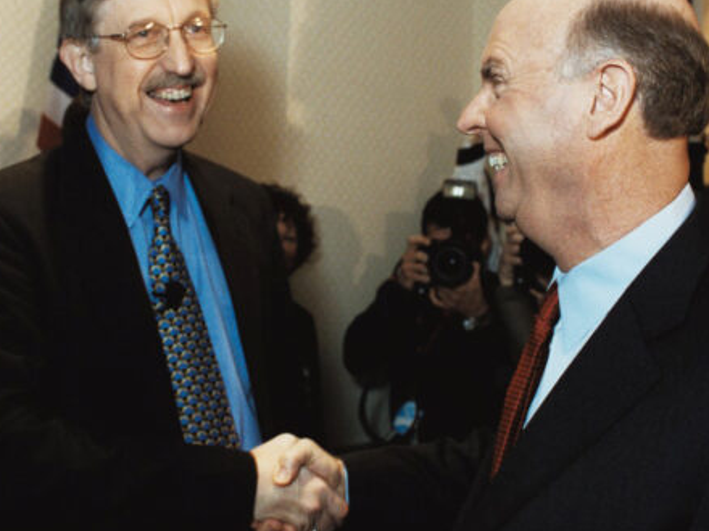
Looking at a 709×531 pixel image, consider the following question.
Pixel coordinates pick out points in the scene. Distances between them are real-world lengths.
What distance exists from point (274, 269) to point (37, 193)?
46 centimetres

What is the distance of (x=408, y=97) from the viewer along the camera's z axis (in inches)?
133

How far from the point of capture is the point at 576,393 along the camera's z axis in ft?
3.51

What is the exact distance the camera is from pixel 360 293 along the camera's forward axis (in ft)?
10.7

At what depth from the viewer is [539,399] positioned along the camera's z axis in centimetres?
121

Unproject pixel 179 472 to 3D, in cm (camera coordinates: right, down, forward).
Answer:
(-24, 28, 141)

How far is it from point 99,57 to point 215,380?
0.57 metres

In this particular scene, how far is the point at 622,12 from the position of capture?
116 centimetres

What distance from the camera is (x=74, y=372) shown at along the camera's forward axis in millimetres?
1502

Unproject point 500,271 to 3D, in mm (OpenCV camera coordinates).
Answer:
(405, 15, 2867)

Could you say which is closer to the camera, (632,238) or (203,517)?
(632,238)

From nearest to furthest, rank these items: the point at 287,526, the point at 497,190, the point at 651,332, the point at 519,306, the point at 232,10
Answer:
the point at 651,332
the point at 497,190
the point at 287,526
the point at 519,306
the point at 232,10

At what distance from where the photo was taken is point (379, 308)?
2.88 meters

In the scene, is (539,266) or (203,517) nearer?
(203,517)

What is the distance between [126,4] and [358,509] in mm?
891

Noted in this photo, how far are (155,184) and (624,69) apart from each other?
0.84m

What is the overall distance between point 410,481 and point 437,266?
1.04 m

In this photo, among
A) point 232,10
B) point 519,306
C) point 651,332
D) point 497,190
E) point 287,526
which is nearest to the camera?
point 651,332

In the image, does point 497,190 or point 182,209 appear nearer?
point 497,190

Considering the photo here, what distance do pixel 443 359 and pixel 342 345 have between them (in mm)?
575

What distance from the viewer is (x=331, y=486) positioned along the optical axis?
62.7 inches

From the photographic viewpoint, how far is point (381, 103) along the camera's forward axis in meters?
3.26

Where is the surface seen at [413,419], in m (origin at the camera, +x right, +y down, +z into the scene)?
(0.16, 0.42, 2.86)
